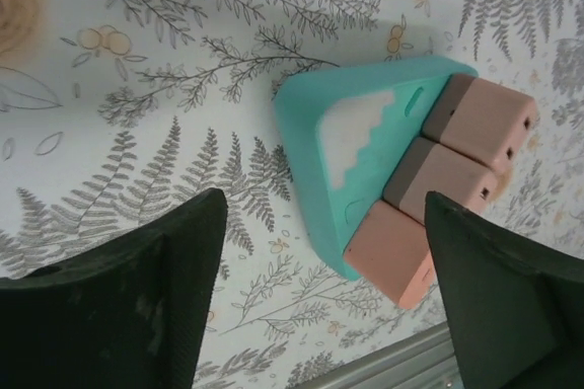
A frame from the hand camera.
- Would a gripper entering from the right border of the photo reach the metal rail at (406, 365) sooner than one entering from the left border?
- Yes.
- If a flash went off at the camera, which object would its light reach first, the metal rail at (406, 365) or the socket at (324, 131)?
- The socket.
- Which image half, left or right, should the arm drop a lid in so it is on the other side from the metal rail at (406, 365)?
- Left.
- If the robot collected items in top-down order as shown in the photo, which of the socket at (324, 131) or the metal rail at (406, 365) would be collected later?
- The metal rail.
